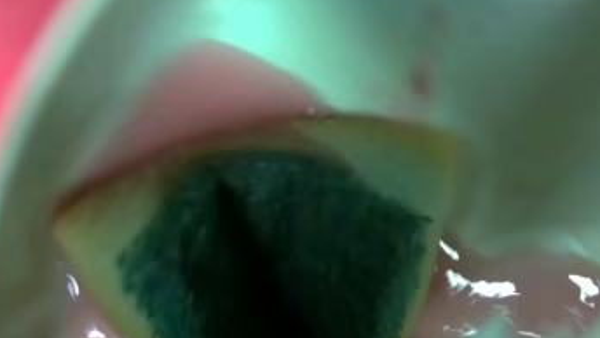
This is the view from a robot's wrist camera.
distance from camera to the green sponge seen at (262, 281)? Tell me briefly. The range from the camera to the green sponge seen at (262, 281) is 83 mm.
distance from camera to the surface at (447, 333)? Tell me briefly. The range from the camera to the surface at (447, 333) is 109 mm.
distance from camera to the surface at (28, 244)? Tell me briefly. The range from the camera to the surface at (28, 244) is 81 mm.
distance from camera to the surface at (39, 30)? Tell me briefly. The range from the camera to the surface at (39, 30) is 70 mm.
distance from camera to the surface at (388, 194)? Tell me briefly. The range from the camera to the surface at (388, 194) is 90 mm.
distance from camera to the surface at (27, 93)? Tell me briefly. The range from the camera to the surface at (27, 93) is 73 mm.
